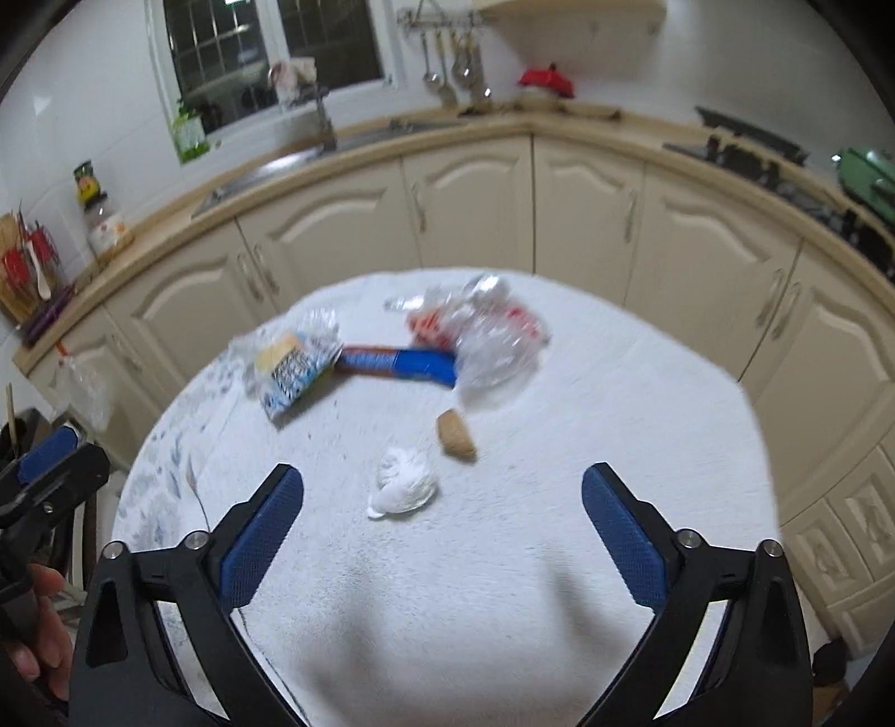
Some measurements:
- Quick one: the white crumpled tissue at pixel 403,482 narrower than 6 centimetres?
= yes
- Does the white towel at pixel 504,560 lie farther from the camera than the yellow-and-blue snack packet at pixel 294,367, or closer to it?
= closer
- Toward the white crumpled tissue at pixel 403,482, does the yellow-and-blue snack packet at pixel 294,367 need to move up or down in the image?
= down
- depth check: moving the blue wrapper at pixel 400,364 to the white crumpled tissue at pixel 403,482, does it go closer to the camera or farther from it?
= closer
- In which direction, left or right, would the yellow-and-blue snack packet at pixel 294,367 need to slide to be horizontally centred in this wrist-camera image?
= right
- The white towel at pixel 504,560 stays put; if you carried the yellow-and-blue snack packet at pixel 294,367 there, would you move it right or left across the image?
= right
- For reaching the yellow-and-blue snack packet at pixel 294,367, does the white towel at pixel 504,560 go up or down in the picture?
= up
